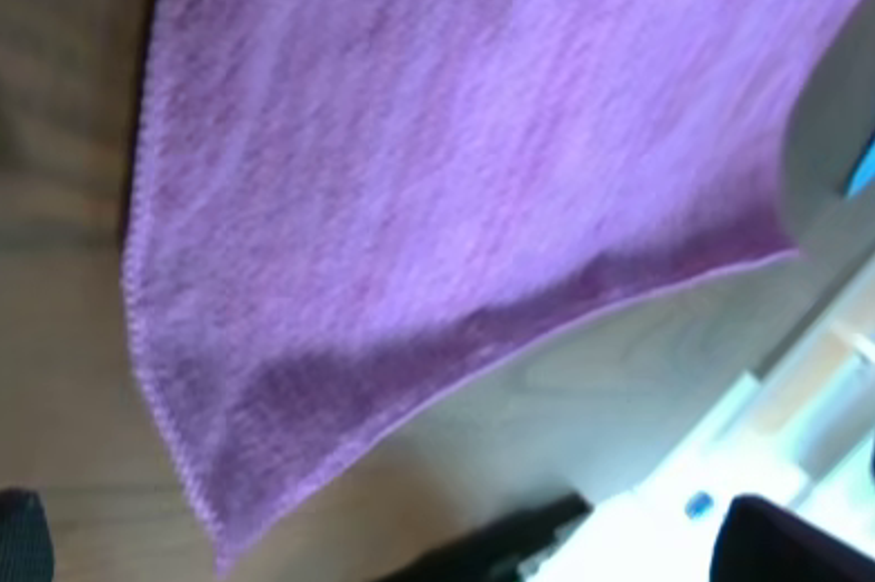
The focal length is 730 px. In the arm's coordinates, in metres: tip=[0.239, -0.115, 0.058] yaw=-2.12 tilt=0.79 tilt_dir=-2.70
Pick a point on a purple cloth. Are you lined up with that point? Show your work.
Purple cloth: at (486, 54)
Spot straight below the gripper: (123, 236)
Gap right in the image ≈ 0.091 m
Gap up in the image ≈ 0.001 m
Image right, in the arm's axes = (cos(yaw), sin(yaw)) = (cos(-2.12), sin(-2.12)) = (-0.522, -0.853)
Image up, in the arm's axes = (-sin(yaw), cos(yaw)) = (0.853, -0.522)
Move = gap right * image right + gap up * image up = 0.091 * (-0.522, -0.853) + 0.001 * (0.853, -0.522) = (-0.047, -0.078) m
Goal = tip + move = (0.239, -0.115) + (-0.047, -0.078) = (0.192, -0.193) m
Length of the move = sqrt((-0.047)^2 + (-0.078)^2) = 0.091 m
Lined up (within 0.02 m)? 0.091 >= 0.02, so no
